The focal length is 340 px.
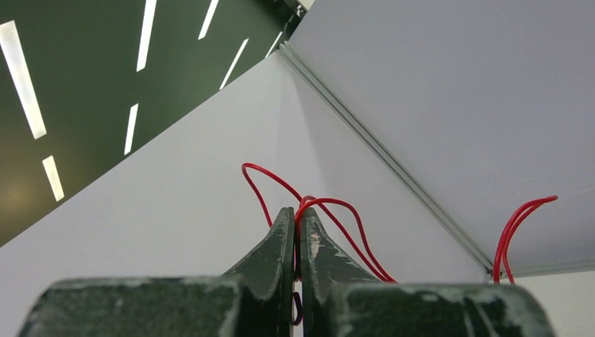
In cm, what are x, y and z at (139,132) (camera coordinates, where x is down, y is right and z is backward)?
(-32.1, -140.3, -306.2)

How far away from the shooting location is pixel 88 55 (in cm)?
207.1

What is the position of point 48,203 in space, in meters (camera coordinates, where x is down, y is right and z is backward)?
(0.272, -1.912, -2.645)

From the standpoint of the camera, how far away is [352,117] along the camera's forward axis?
103.8cm

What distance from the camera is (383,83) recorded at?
35.85 inches

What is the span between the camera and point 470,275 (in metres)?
1.032

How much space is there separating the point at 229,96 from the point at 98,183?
371 millimetres

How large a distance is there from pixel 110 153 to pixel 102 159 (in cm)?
7.6

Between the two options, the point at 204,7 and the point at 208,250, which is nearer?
the point at 208,250

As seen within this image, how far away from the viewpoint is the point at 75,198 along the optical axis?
0.642 metres

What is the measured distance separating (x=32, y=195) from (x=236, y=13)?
217.8cm

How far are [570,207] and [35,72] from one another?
7.905 feet

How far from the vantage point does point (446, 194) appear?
1.004m

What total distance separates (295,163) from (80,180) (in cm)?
259.8

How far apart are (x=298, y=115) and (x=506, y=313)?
94.6 centimetres

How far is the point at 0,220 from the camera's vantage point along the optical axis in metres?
2.354

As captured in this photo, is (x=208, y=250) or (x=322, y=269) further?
(x=208, y=250)

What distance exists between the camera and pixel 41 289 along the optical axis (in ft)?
1.861

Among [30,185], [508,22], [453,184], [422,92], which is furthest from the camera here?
[30,185]

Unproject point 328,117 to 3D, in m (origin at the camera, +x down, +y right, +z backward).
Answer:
(-0.151, 0.092, -1.013)

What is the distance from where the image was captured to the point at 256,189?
2.588 feet

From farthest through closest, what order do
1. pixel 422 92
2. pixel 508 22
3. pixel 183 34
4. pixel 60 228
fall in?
pixel 183 34
pixel 422 92
pixel 508 22
pixel 60 228
